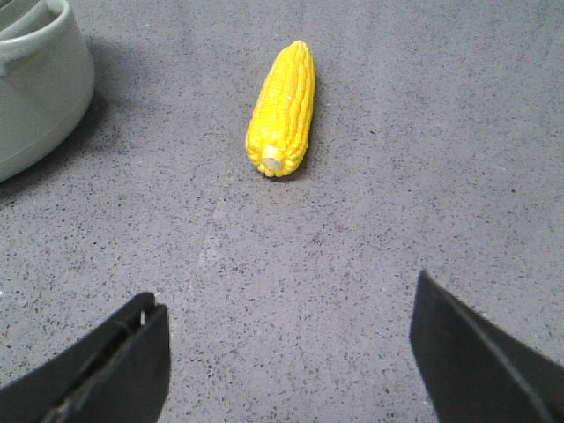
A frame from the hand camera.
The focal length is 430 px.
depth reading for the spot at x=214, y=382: 26.3 centimeters
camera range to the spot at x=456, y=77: 45.7 centimeters
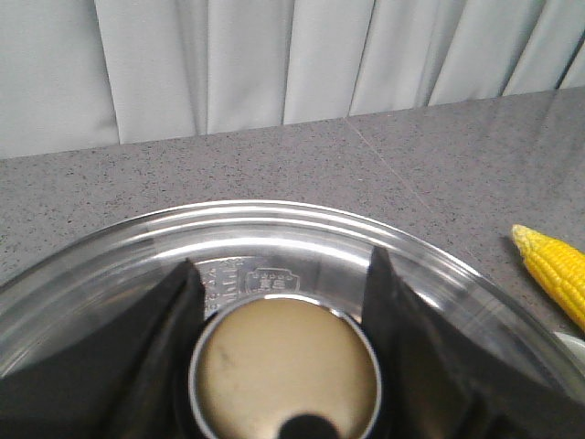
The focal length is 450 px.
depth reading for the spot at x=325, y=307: 10.7 centimeters
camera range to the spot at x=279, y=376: 9.2 centimeters
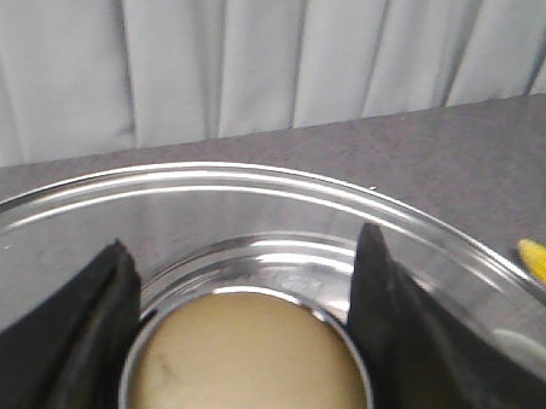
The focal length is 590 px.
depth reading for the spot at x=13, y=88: 55.0 centimeters
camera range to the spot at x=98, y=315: 9.5 centimeters
